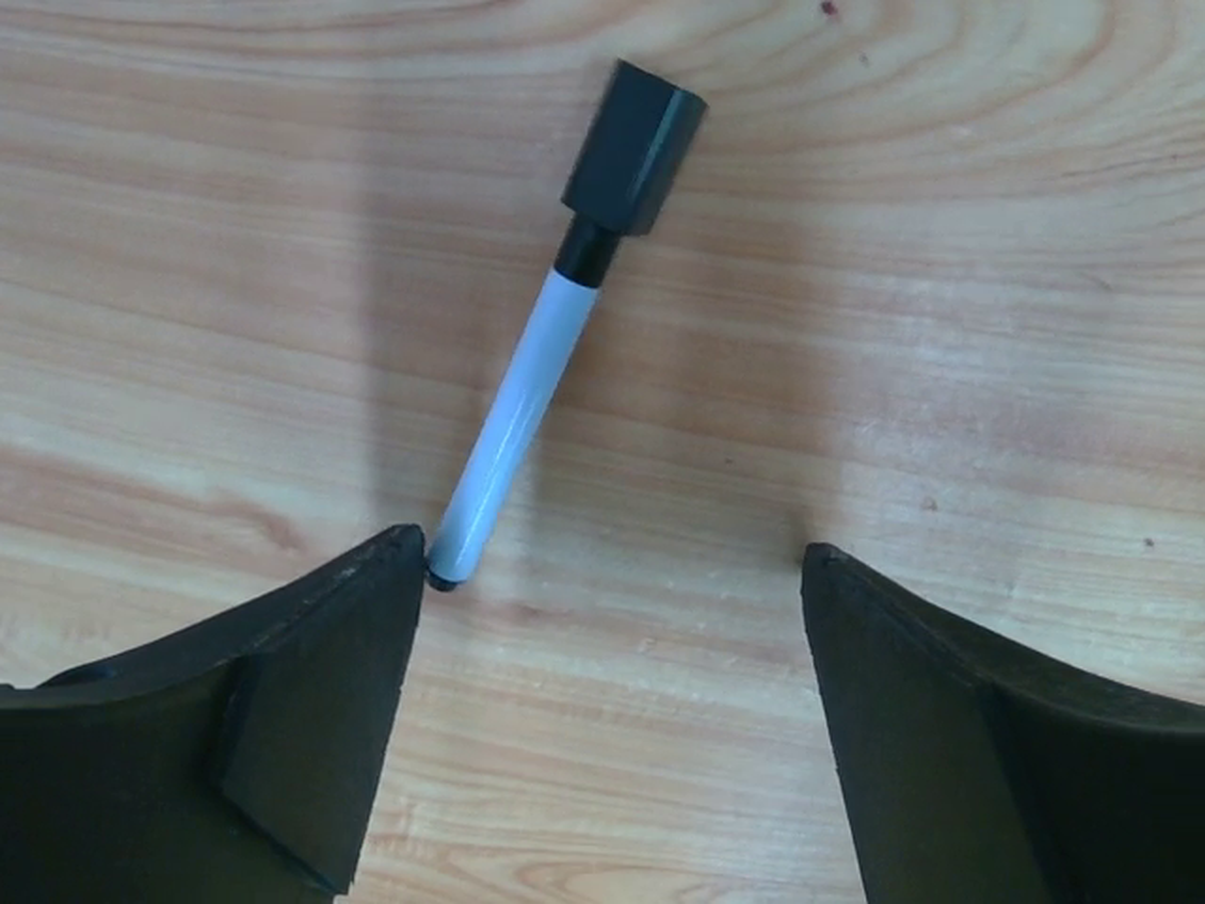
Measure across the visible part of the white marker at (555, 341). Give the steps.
True span ≈ 9.9 cm
Edges: (455, 586), (664, 79)
Apparent span = sqrt((664 - 455)^2 + (586 - 79)^2) = 548 px
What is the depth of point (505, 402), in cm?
13.3
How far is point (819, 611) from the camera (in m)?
0.134
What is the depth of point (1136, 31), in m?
0.112
